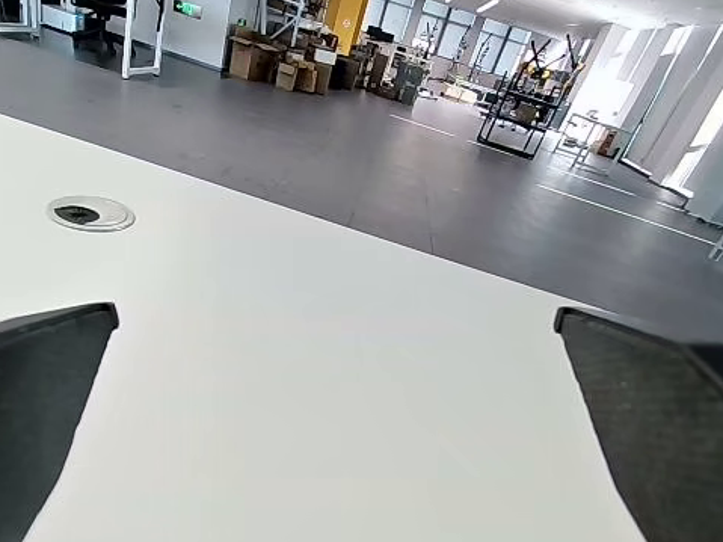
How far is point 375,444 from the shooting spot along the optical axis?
223 millimetres

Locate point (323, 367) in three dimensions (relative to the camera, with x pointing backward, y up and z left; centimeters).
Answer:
(-26.2, -5.6, 2.2)

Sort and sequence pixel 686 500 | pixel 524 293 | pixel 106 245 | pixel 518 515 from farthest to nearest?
pixel 524 293 > pixel 106 245 > pixel 518 515 > pixel 686 500

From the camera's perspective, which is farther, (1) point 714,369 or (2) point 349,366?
(2) point 349,366

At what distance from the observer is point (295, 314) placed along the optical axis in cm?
30.0

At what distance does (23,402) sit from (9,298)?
0.217 meters

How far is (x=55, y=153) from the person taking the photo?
416mm

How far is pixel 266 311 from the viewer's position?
294 millimetres

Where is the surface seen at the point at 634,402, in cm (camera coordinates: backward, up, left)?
(-7.6, -2.2, -4.5)

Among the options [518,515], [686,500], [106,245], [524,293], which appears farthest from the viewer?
[524,293]

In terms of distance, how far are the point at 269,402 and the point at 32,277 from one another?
0.522 feet

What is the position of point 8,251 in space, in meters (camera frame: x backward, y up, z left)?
(-0.271, 0.012, 0.215)

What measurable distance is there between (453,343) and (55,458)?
28.1cm

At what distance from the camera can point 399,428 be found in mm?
237

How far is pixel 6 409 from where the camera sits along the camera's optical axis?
0.062 metres

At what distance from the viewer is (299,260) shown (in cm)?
37.0

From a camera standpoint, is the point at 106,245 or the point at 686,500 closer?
the point at 686,500

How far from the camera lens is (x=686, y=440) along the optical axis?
64 millimetres

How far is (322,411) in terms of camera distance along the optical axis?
0.759 ft

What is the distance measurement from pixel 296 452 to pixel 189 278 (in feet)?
0.497

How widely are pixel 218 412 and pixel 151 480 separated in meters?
0.043

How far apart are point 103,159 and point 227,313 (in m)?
0.262
